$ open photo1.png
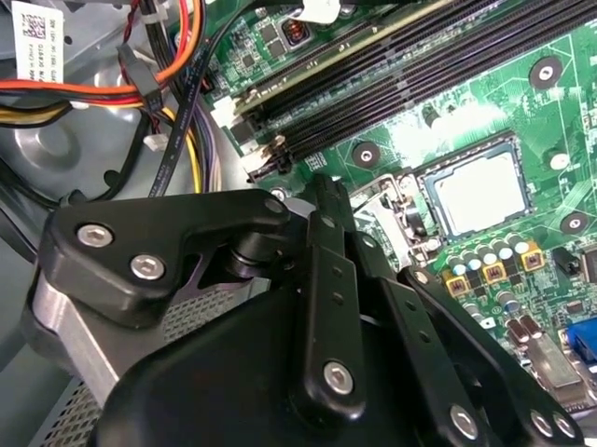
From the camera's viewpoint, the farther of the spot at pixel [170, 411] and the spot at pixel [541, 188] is the spot at pixel [541, 188].
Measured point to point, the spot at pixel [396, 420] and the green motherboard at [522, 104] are 13.8 cm apart.
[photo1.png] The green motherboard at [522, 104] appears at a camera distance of 14.9 cm.
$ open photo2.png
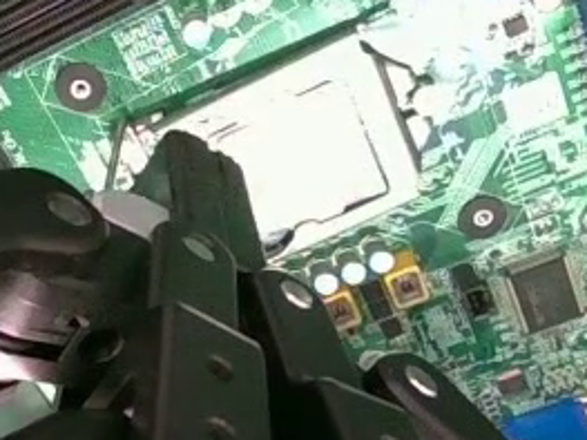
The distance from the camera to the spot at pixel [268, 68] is 20.9 cm.
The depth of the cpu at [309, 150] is 21.6 cm.
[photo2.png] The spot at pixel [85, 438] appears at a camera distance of 8.2 cm.
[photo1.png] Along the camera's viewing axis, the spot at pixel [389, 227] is 17.7 cm out.
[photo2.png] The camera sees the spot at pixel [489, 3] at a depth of 21.2 cm.
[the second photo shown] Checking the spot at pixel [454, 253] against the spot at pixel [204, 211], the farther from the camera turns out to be the spot at pixel [454, 253].
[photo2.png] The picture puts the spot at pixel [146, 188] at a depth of 14.9 cm.
